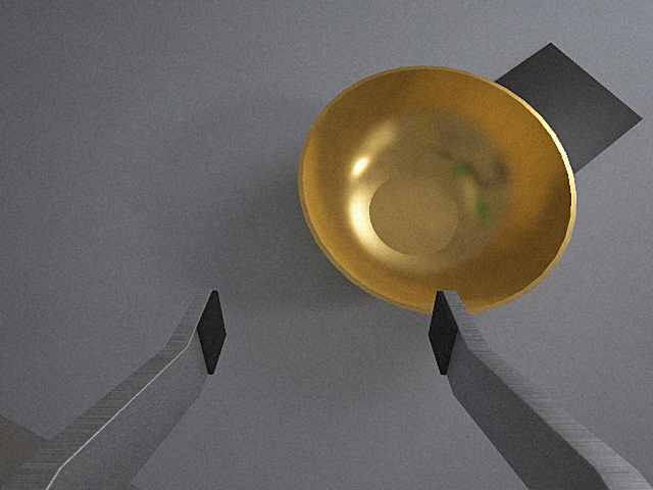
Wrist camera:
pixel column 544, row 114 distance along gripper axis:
22.5 cm
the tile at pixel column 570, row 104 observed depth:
31.8 cm
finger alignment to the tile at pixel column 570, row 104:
21.4 cm to the right / 3.2 cm up
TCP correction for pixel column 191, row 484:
8.6 cm to the left / 15.7 cm down
